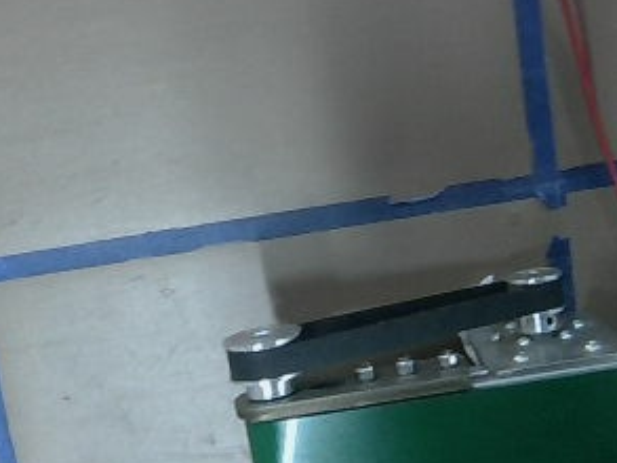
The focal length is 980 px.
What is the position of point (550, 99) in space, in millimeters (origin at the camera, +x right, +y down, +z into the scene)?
(94, -51, 384)

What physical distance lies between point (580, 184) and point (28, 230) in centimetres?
22.1

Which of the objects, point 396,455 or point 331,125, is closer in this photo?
point 396,455

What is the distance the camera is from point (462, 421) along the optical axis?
325 millimetres

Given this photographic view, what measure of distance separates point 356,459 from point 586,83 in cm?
17.1

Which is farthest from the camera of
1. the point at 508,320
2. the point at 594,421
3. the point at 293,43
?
the point at 293,43

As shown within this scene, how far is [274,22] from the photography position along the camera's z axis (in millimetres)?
383

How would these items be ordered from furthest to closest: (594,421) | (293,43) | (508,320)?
(293,43), (508,320), (594,421)

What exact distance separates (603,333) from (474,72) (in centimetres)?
11.2

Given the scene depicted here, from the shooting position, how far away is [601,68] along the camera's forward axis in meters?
0.38

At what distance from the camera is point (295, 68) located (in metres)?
0.39

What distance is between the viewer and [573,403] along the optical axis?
1.059 feet

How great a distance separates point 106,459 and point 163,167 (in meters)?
0.13

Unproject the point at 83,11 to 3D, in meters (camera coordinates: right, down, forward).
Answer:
(-0.087, -0.085, 0.384)

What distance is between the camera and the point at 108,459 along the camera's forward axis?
0.41 m

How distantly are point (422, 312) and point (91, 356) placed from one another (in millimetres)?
143

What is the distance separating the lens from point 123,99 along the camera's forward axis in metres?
0.39

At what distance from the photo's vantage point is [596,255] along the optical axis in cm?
39.1

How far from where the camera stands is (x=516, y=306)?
350 mm

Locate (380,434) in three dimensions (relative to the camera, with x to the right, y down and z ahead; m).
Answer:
(0.024, 0.069, 0.327)

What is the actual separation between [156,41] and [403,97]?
98 millimetres

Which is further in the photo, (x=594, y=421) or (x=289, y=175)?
(x=289, y=175)

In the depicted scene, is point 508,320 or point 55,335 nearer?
point 508,320
